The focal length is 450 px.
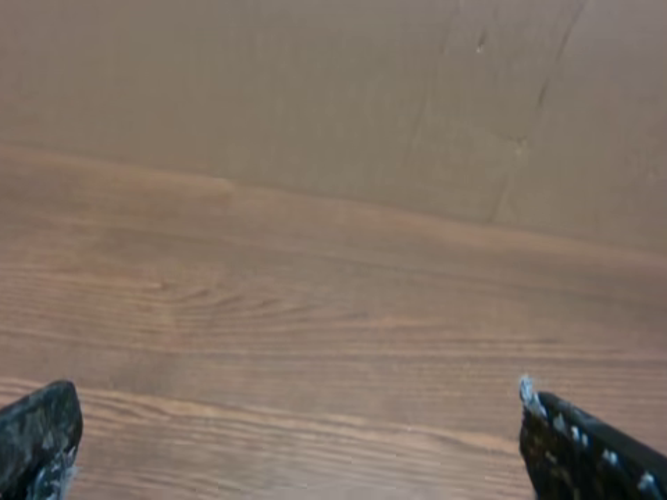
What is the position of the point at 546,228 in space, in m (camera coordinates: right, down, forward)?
(0.312, -0.032, 0.679)

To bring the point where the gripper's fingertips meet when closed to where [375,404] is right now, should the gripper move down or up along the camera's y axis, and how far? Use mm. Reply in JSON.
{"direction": "down", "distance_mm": 77}

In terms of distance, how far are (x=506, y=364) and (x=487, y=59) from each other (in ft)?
1.229

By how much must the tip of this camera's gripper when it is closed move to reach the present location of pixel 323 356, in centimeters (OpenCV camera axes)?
(-0.2, 4.9, 25.9)

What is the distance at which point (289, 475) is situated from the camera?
26.2 centimetres

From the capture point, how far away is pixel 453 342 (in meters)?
0.404

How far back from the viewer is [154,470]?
0.805 ft

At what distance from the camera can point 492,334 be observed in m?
0.429

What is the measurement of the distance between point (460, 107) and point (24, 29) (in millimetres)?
543

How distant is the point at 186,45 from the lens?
0.533m

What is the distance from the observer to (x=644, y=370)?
429 mm

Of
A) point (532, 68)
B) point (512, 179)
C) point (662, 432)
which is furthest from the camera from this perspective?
point (512, 179)

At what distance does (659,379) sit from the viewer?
0.421 meters

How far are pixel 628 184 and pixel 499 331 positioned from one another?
0.377 m

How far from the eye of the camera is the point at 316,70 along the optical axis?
55.6cm

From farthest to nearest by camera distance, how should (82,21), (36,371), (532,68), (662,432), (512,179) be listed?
(512,179) > (532,68) > (82,21) > (662,432) > (36,371)

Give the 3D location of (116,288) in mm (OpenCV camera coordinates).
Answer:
(-183, 32, 370)

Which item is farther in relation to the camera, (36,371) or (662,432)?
(662,432)

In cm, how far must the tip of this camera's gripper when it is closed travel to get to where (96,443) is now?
21.8

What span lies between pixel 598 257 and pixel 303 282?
17.35 inches

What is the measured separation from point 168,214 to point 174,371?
0.777 ft

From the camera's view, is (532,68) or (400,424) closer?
(400,424)

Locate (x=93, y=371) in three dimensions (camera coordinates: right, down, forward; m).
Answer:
(-0.161, 0.082, 0.293)

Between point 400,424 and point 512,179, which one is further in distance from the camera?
point 512,179

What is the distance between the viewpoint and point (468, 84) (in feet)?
1.887

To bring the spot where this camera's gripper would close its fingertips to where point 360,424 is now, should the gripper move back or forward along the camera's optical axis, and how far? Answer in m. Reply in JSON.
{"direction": "forward", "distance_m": 0.210}

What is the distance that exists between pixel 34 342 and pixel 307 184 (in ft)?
1.310
